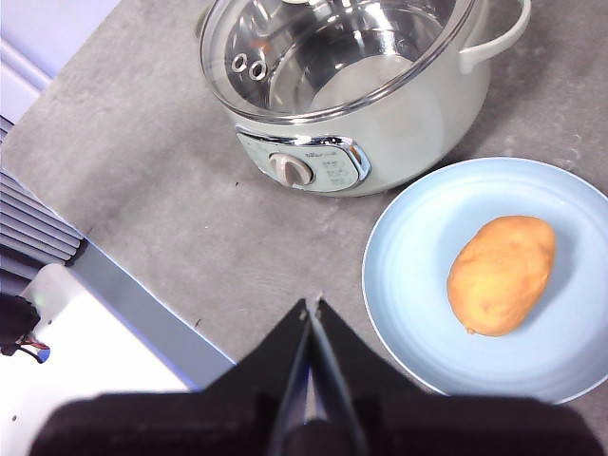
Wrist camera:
What is the distance between the camera and the point at x=349, y=270? Round it. Answer: approx. 0.40 metres
Find the real distance, not the image one, between the point at x=349, y=270 and the point at x=546, y=64. Round it. Answer: approx. 0.27 metres
what depth is the point at x=555, y=85 at
Round it. Answer: approx. 0.40 metres
